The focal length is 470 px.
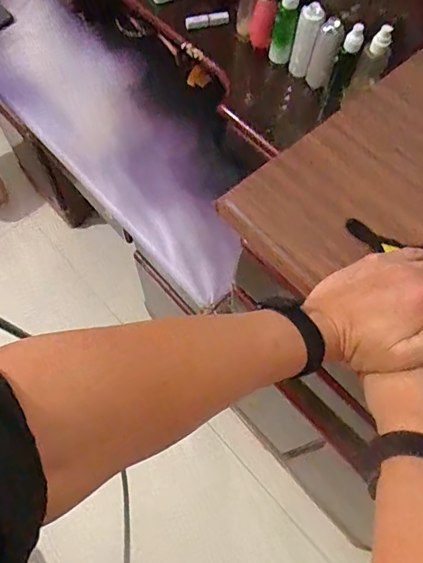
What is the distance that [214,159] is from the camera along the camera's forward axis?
0.932m

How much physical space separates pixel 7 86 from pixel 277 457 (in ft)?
3.779

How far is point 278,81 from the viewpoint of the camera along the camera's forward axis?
3.100ft

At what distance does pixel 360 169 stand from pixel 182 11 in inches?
28.62

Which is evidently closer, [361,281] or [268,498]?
[361,281]

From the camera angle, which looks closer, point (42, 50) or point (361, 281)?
point (361, 281)

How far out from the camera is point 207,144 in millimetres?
935

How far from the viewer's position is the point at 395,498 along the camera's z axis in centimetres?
29.7

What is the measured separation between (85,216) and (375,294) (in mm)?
1417

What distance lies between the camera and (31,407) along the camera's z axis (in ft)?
0.715

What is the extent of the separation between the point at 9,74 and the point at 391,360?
114.0 cm

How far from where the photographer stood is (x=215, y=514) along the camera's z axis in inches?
46.19

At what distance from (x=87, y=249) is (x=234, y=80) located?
95.1cm

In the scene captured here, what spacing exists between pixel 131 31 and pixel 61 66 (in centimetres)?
21.3

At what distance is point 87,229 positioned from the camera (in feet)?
5.559

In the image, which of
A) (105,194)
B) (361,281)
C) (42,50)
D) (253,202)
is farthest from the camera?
(42,50)

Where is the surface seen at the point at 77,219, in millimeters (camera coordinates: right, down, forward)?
(-479, -223, 1668)

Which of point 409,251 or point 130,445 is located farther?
point 409,251

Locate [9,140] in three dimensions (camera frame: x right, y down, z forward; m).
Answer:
(-0.750, -0.522, 1.716)

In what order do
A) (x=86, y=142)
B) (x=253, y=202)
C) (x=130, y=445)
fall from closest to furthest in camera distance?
(x=130, y=445), (x=253, y=202), (x=86, y=142)

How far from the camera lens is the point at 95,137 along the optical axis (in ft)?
4.038

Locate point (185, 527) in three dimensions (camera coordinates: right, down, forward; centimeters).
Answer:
(-6.4, 60.4, 116.5)

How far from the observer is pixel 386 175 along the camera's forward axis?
1.628 feet
